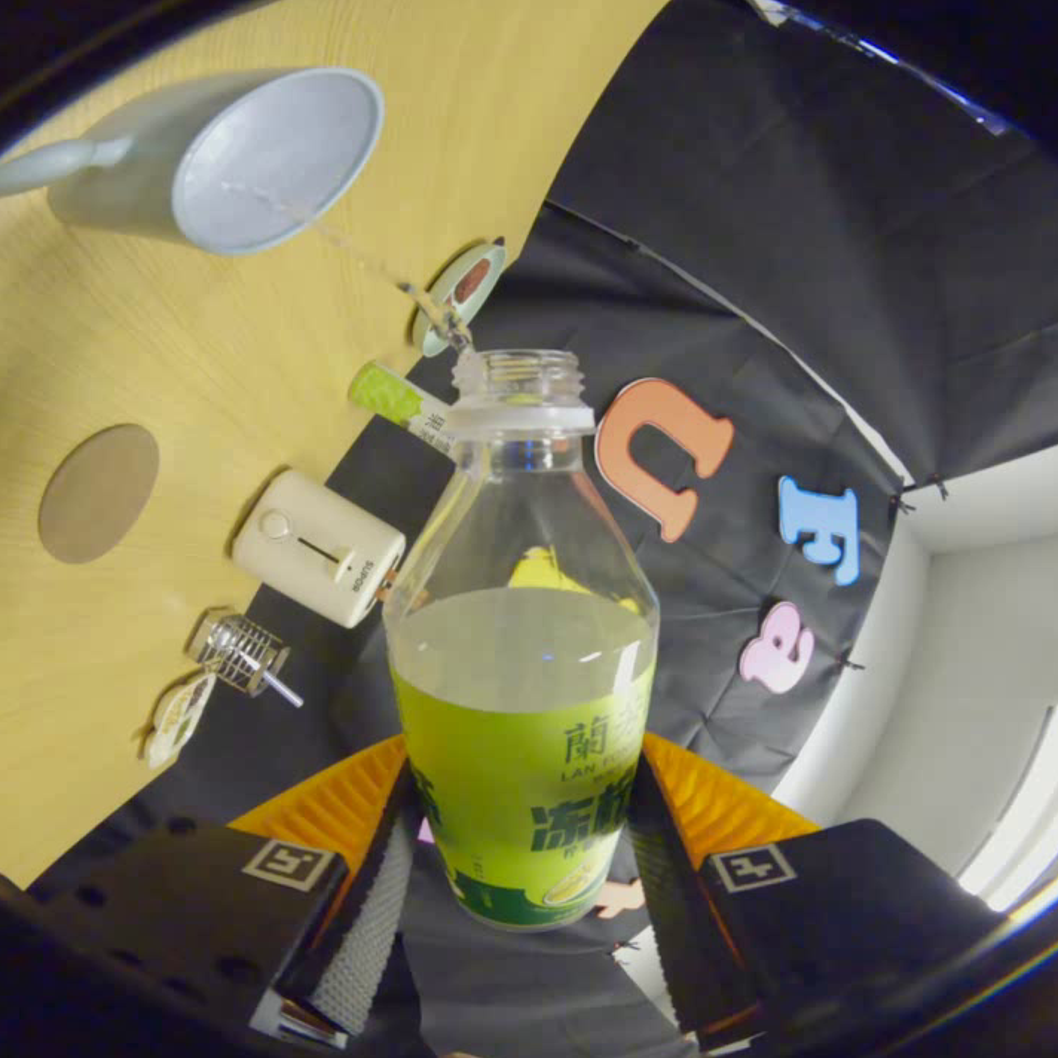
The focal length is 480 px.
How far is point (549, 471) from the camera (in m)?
0.099
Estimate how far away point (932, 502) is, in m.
1.211
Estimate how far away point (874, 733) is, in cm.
134.4
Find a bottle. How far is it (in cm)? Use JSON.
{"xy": [522, 601], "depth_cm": 9.1}
